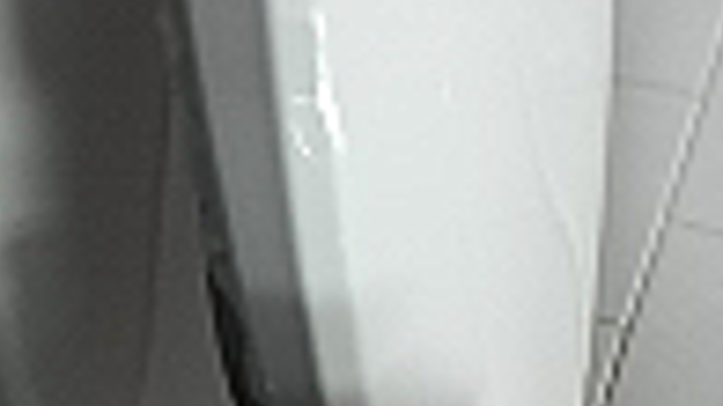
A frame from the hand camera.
- Now find how far pixel (630, 217) is from pixel (719, 33). (in cm) Just the number.
= 13.1
- Estimate depth: pixel (675, 358). (in cm) Just the number.
= 45.0
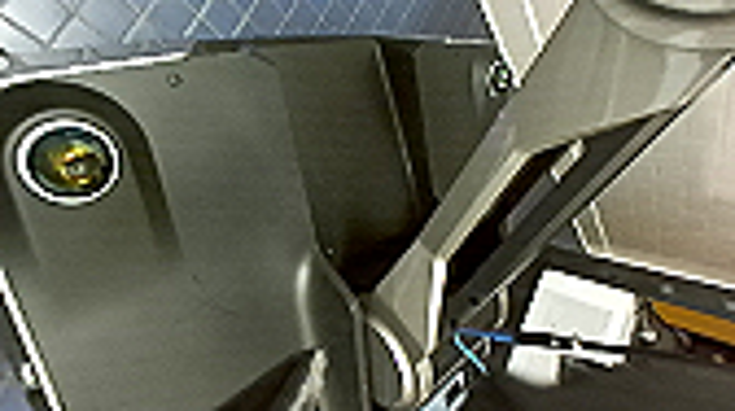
- Now find how far pixel (535, 299) is from pixel (150, 120). (in cm) Just the number.
= 106.3
- Estimate depth: pixel (535, 299). (in cm) Just the number.
= 108.2
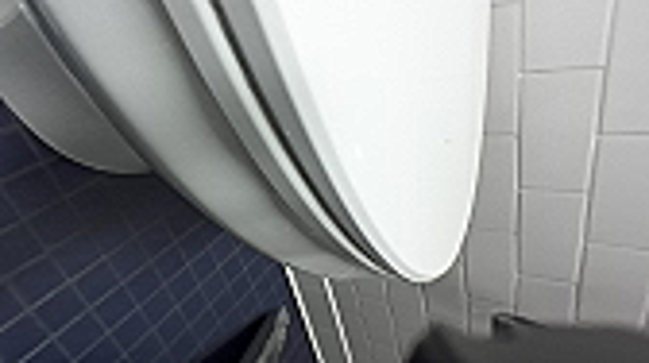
- Now find how far pixel (25, 44) is from pixel (141, 71). (in cm) Just the number.
= 31.7
- Estimate depth: pixel (25, 44). (in cm) Just the number.
= 34.1
